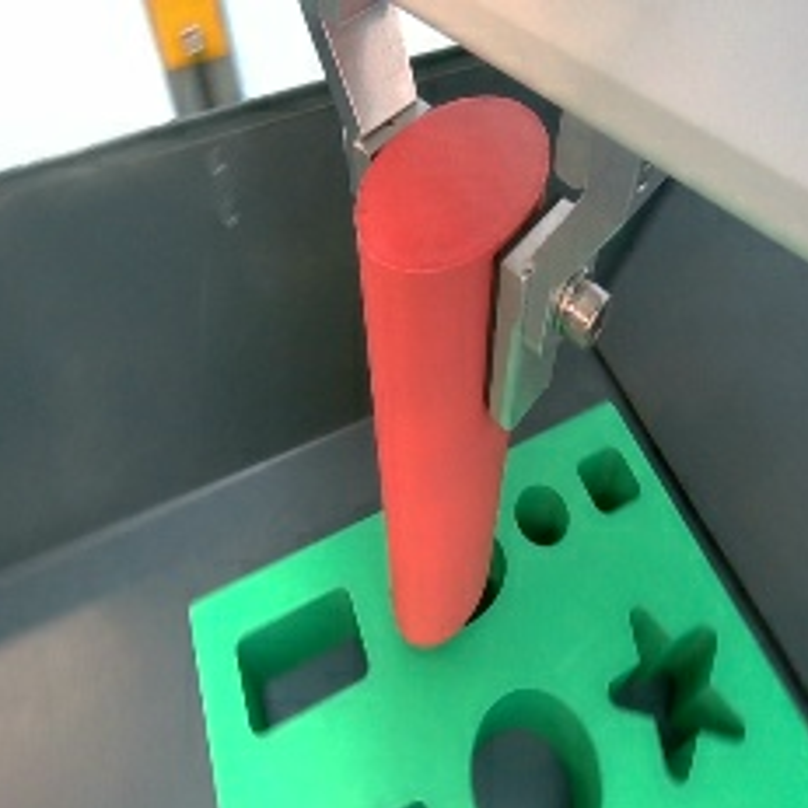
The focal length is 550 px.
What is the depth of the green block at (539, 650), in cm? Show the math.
True size ≈ 25.0 cm
Endpoints: (197, 650), (760, 650)
Size in the image = 760 − 197 = 563 px
Distance = focal length × true size / size in the image = 550 × 25.0 / 563 = 24.4 cm
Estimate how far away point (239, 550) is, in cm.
31.6
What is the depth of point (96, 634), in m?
0.293
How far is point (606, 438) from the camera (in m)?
0.292
